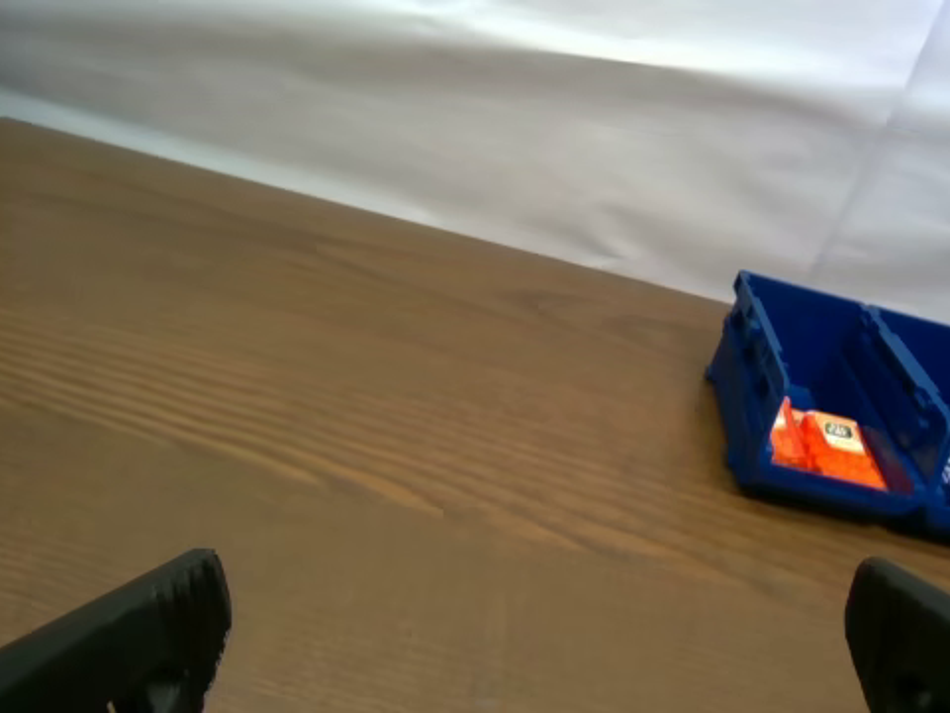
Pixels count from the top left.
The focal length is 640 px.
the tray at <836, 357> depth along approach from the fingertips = 36.5 cm
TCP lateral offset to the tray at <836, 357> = right 20.6 cm
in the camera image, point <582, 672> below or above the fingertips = below
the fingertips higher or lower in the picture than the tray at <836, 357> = lower
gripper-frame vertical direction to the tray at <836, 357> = down
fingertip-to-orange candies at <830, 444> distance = 34.4 cm
